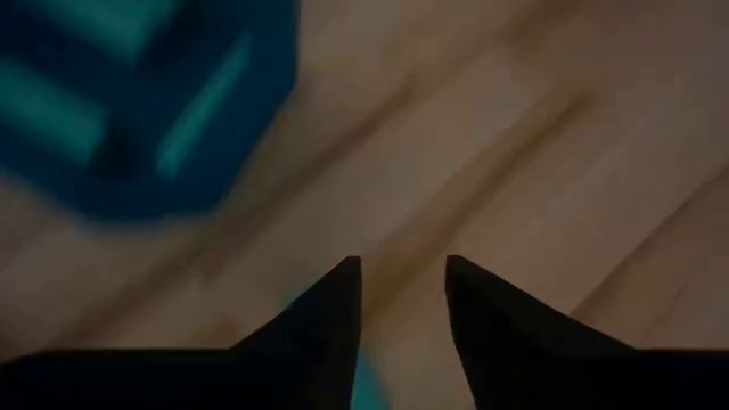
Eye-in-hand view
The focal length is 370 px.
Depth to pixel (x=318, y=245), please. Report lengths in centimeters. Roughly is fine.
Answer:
About 19 cm
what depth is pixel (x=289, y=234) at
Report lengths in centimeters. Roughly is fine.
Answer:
About 19 cm
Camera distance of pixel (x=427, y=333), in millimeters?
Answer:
About 187 mm
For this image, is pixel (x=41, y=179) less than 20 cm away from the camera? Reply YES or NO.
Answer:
YES
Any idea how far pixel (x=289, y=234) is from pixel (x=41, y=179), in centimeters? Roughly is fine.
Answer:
About 10 cm
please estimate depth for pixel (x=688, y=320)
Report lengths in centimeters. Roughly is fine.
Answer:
About 19 cm
